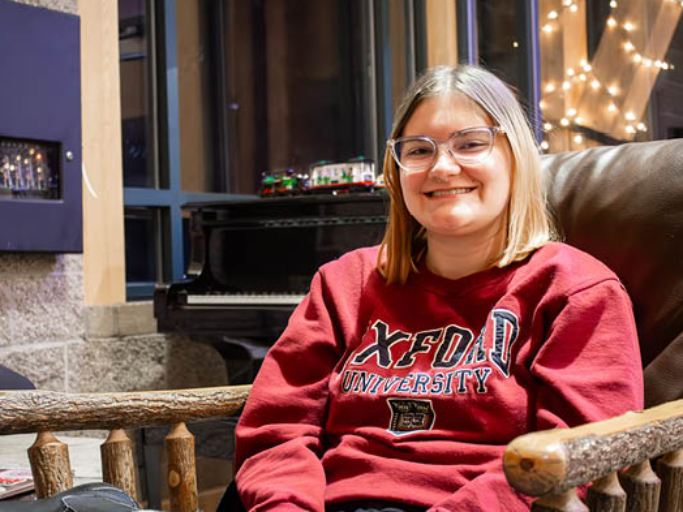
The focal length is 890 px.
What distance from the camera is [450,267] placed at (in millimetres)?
1525

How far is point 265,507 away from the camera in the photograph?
1307 millimetres

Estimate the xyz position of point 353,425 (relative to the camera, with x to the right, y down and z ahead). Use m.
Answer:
(0.02, 0.27, 1.44)

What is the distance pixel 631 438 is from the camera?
3.20ft

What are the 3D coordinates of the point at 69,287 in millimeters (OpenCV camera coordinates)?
(-1064, 123, 3492)

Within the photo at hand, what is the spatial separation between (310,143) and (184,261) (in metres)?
1.14

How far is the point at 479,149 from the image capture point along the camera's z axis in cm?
145

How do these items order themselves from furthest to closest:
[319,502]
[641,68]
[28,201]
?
1. [641,68]
2. [28,201]
3. [319,502]

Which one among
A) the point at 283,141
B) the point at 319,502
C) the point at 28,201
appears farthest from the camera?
the point at 283,141

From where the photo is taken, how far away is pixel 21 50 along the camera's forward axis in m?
3.22

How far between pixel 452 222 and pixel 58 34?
239 centimetres

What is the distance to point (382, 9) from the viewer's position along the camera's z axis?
4.91 m

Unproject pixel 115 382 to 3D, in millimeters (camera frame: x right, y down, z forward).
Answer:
(-923, 516, 3636)

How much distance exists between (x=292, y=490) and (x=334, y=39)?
399cm

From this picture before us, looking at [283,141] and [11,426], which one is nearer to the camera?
[11,426]

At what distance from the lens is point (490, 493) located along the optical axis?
1.19 m

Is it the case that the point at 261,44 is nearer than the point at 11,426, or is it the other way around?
the point at 11,426

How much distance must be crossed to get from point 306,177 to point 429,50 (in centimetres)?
148

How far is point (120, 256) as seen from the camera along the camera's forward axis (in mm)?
3715

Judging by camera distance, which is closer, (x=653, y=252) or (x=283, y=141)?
(x=653, y=252)

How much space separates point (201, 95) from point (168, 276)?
0.94 metres

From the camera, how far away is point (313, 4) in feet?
16.3

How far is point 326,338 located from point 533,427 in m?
0.41
